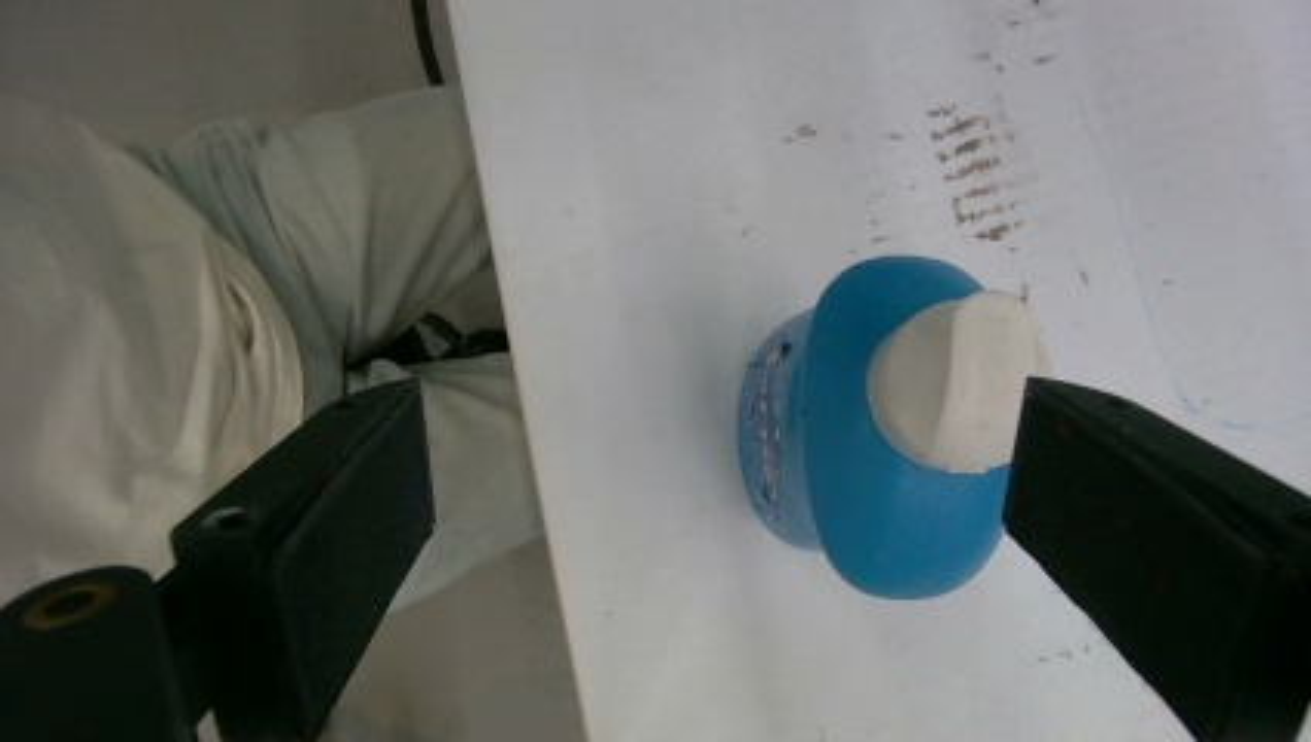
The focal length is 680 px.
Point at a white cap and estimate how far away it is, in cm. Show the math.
Location: (950, 378)
Endpoints: (919, 462), (991, 291)
Size in the image = √((991 − 919)² + (462 − 291)²) = 186 px
Physical size ≈ 3.5 cm
Distance = focal length × physical size ÷ size in the image = 680 × 3.5 ÷ 186 = 12.8 cm
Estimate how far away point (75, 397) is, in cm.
34.3
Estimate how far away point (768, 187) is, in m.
0.335
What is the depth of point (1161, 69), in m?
0.335
